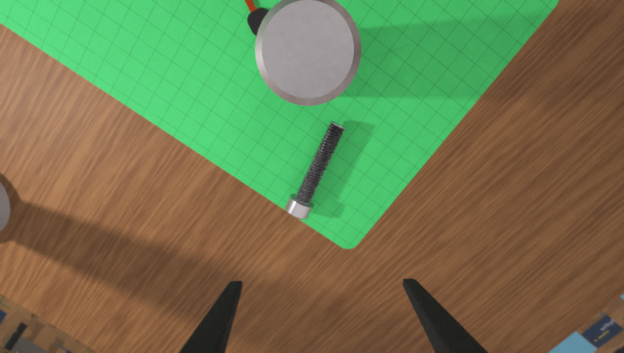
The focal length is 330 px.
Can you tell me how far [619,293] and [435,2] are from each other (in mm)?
354

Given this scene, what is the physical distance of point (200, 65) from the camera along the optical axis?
0.291 metres

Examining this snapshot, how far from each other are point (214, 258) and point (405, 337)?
0.747ft

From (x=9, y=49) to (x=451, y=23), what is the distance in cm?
38.7

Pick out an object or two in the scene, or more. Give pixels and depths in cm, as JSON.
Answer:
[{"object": "bolt", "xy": [308, 187], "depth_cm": 30.0}, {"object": "can", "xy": [307, 51], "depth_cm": 16.0}, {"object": "key", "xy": [255, 16], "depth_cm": 27.5}]

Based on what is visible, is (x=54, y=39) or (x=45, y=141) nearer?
(x=54, y=39)

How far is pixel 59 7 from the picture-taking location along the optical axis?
11.05 inches

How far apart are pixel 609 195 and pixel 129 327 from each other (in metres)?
0.519

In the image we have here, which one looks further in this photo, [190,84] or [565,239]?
[565,239]

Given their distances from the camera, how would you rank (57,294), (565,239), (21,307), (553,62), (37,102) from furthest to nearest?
1. (21,307)
2. (57,294)
3. (565,239)
4. (37,102)
5. (553,62)

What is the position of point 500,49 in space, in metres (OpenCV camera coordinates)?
(0.161, -0.109, 0.281)

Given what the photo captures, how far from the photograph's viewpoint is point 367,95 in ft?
0.967

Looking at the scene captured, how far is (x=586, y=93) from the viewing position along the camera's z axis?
0.290 meters

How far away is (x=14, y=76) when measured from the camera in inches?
11.74

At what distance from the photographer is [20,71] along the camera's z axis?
11.68 inches

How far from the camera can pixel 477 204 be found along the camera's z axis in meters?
0.321

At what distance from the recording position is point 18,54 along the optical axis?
0.293m

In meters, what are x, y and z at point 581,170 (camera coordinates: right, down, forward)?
(0.254, -0.005, 0.309)
